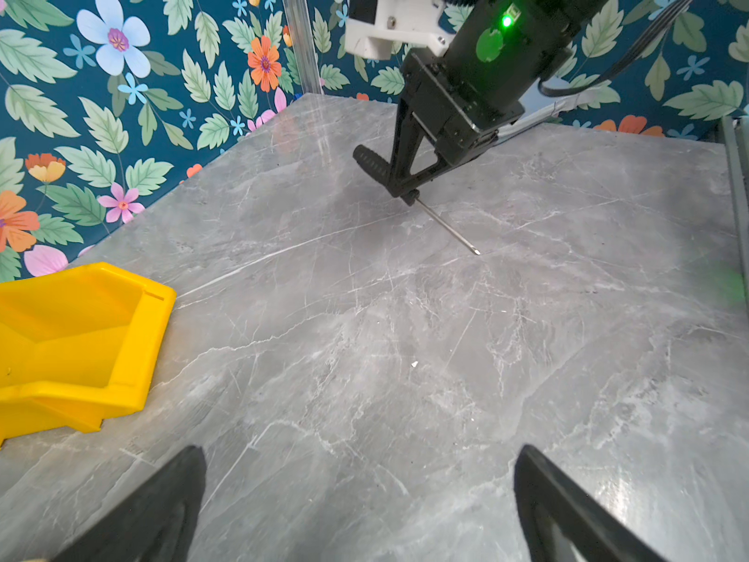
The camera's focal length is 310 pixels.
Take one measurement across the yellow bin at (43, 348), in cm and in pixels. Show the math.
Real size ≈ 13.9 cm
Edges: (35, 278), (64, 425)
Size in the image = √((64 - 35)² + (425 - 278)²) = 150 px
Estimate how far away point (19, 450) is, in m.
0.281
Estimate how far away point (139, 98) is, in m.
0.484
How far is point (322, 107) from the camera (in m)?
0.676
